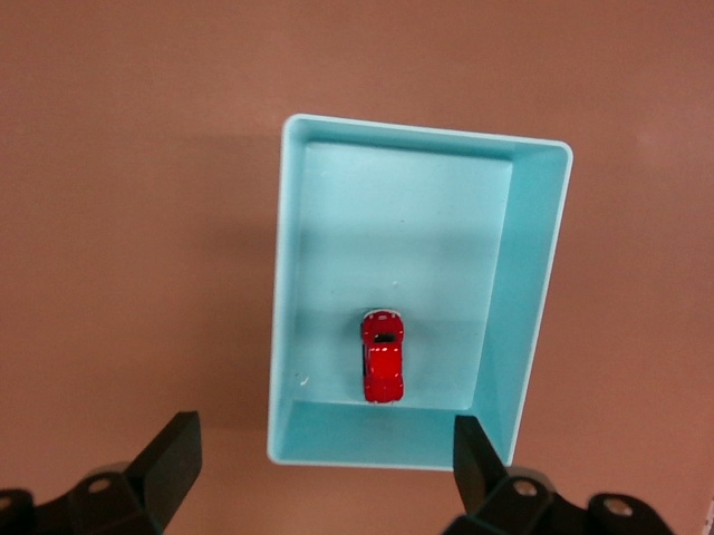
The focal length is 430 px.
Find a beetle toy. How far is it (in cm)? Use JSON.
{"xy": [383, 358], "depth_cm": 46.1}
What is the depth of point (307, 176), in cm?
44.8
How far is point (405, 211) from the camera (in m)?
0.463
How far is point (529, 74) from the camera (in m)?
0.438
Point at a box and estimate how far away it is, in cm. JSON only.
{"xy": [524, 290], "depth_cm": 41.8}
